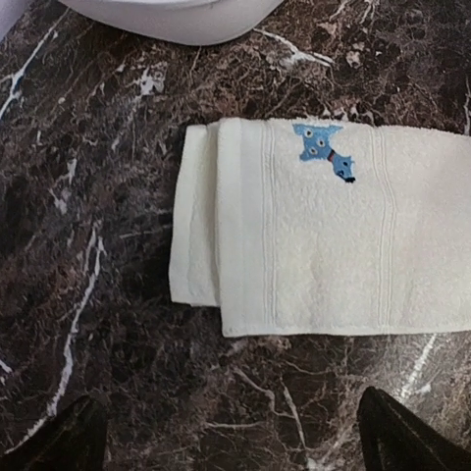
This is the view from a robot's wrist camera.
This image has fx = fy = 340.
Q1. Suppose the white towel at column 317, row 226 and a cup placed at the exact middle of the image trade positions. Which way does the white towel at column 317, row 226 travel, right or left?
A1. left

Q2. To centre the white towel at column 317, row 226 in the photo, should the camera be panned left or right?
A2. right

